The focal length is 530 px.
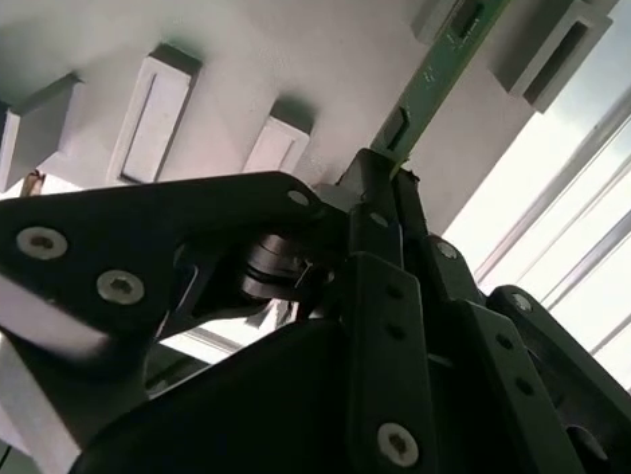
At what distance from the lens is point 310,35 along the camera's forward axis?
0.187 meters

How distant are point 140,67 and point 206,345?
0.149 meters

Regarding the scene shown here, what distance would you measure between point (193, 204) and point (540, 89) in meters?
0.131

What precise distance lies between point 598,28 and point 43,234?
0.163 m

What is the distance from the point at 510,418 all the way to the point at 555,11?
0.143 meters

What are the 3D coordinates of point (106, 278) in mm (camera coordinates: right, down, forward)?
(-28, 6, 74)

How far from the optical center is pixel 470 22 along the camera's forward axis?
5.67 inches

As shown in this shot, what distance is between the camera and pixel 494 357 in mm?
86

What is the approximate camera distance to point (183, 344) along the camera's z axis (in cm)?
28.8

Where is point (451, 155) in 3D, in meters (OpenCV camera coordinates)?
(0.055, -0.033, 0.209)

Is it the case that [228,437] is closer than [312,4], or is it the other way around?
[228,437]

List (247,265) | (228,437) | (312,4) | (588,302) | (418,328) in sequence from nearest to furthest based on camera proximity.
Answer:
(228,437) → (418,328) → (247,265) → (312,4) → (588,302)

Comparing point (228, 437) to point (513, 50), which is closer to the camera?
point (228, 437)

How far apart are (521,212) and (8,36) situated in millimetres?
216

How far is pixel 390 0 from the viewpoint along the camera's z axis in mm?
178

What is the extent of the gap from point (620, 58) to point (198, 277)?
180 mm

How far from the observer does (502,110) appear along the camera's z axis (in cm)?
19.7

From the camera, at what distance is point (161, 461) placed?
5.9 cm

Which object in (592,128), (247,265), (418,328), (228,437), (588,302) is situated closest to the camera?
(228,437)

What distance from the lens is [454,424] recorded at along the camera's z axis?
0.263 feet

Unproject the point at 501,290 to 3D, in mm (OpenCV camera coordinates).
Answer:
(42, 12, 118)

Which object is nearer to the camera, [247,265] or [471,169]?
[247,265]

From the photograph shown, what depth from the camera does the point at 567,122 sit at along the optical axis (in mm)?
205
